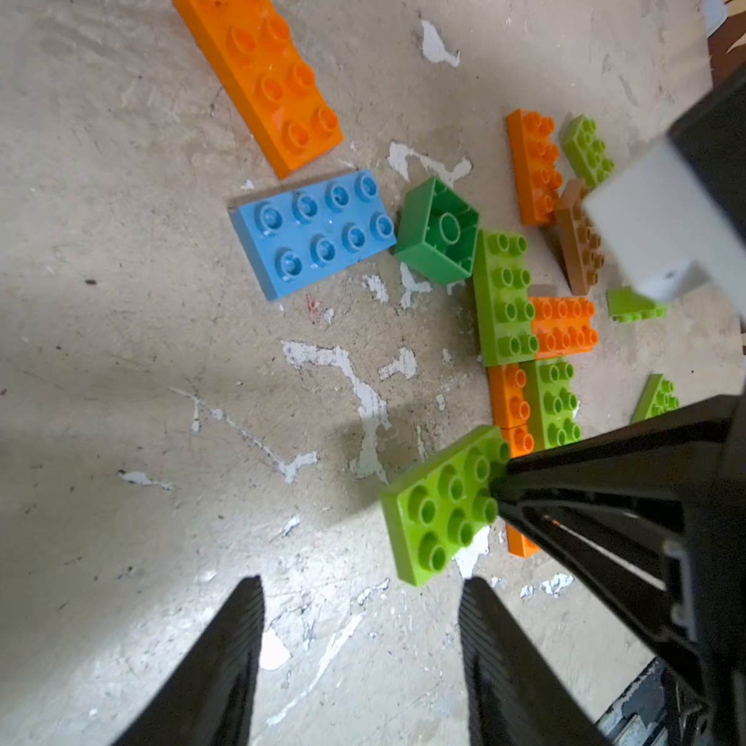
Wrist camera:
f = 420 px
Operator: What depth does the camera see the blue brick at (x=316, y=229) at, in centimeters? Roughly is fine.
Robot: I'd say 16 centimeters.
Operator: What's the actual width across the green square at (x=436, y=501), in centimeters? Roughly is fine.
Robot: Probably around 3 centimeters.
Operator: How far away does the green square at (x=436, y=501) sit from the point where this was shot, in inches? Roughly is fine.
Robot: About 6 inches.
